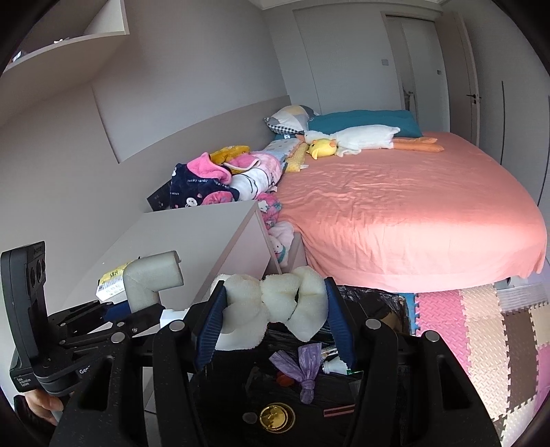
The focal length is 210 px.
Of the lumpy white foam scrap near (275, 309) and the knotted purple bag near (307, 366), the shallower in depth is the lumpy white foam scrap.
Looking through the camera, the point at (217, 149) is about 1.129 m away.
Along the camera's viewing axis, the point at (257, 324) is 0.105 m out.
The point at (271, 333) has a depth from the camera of 0.467 m.
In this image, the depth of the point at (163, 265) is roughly 0.167 m.
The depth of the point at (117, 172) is 0.572 m.
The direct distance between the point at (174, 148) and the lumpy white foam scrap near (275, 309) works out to 0.953 m.
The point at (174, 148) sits 0.830 m from the camera.
